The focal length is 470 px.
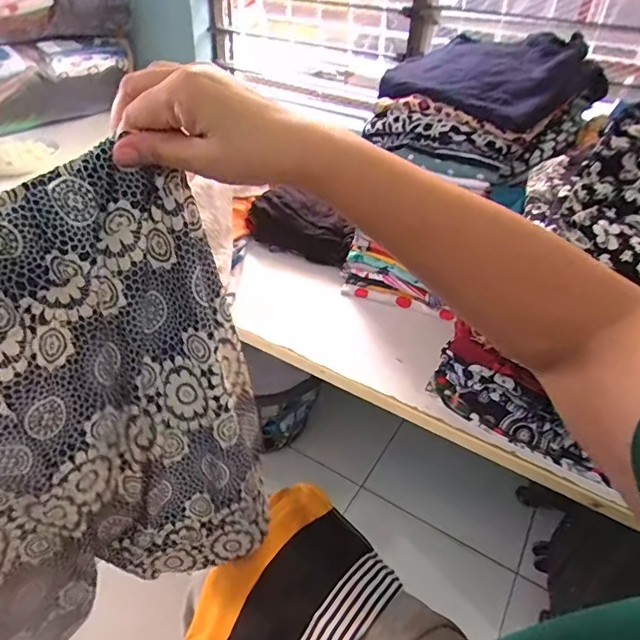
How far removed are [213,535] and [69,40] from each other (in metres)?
1.25

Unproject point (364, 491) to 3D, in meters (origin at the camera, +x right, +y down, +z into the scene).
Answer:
(0.115, 0.437, 1.209)

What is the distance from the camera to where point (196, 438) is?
422 millimetres

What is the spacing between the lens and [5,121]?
1.10 meters

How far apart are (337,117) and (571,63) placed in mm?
706

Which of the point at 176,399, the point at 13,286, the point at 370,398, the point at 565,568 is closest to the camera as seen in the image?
the point at 13,286

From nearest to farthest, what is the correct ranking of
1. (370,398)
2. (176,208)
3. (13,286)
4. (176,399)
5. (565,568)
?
(13,286) → (176,208) → (176,399) → (370,398) → (565,568)

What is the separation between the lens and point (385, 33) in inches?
51.30

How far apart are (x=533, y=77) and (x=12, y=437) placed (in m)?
0.66

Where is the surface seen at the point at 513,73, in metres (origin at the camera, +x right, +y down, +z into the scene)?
(0.234, -0.298, 0.573)

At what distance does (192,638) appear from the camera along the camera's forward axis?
52.9 centimetres

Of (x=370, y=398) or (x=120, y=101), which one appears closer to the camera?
(x=120, y=101)

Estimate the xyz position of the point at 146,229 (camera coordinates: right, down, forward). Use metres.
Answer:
(-0.120, -0.063, 0.327)

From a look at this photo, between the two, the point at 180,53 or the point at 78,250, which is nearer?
the point at 78,250

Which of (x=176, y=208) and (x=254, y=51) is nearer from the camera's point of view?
(x=176, y=208)

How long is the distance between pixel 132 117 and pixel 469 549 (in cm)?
115.6

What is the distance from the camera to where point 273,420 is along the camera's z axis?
1.25 metres

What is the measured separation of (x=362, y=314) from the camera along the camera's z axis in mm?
673

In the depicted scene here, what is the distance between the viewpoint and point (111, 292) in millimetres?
331

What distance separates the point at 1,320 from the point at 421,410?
0.41m

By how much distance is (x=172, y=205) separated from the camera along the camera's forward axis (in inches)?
12.71

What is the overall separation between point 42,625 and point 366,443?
87.8 centimetres

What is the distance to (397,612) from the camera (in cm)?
51.0
